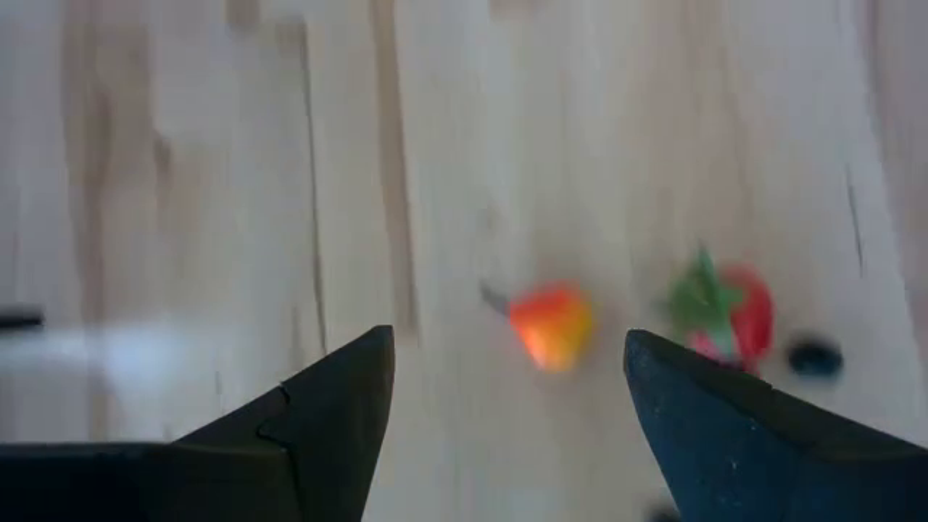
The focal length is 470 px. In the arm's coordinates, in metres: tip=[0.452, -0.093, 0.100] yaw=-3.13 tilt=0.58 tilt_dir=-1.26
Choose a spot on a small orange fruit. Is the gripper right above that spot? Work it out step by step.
Small orange fruit: pixel (551, 322)
Spot straight below the gripper: (529, 351)
Offset right in the picture ≈ 0.008 m
Offset up in the picture ≈ 0.010 m
Picture right, in the arm's axes = (cos(yaw), sin(yaw)) = (cos(-3.13), sin(-3.13)) = (-1.000, -0.012)
Picture up, in the arm's axes = (-sin(yaw), cos(yaw)) = (0.012, -1.000)
Move = offset right · picture right + offset up · picture up = 0.008 · (-1.000, -0.012) + 0.010 · (0.012, -1.000) = (-0.008, -0.010) m
New position = tip + move = (0.452, -0.093) + (-0.008, -0.010) = (0.444, -0.103) m
Distance to move = √((-0.008)² + (-0.010)²) = 0.013 m
Lined up (within 0.02 m)? 0.013 < 0.02, so yes
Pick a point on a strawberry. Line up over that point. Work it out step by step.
Strawberry: pixel (721, 313)
Spot straight below the gripper: (529, 351)
Offset right in the picture ≈ 0.061 m
Offset up in the picture ≈ 0.010 m
Picture right, in the arm's axes = (cos(yaw), sin(yaw)) = (cos(-3.13), sin(-3.13)) = (-1.000, -0.012)
Picture up, in the arm's axes = (-sin(yaw), cos(yaw)) = (0.012, -1.000)
Move = offset right · picture right + offset up · picture up = 0.061 · (-1.000, -0.012) + 0.010 · (0.012, -1.000) = (-0.061, -0.011) m
New position = tip + move = (0.452, -0.093) + (-0.061, -0.011) = (0.391, -0.104) m
Distance to move = √((-0.061)² + (-0.011)²) = 0.062 m
Lined up to begin with (within 0.02 m)? 0.062 ≥ 0.02, so no
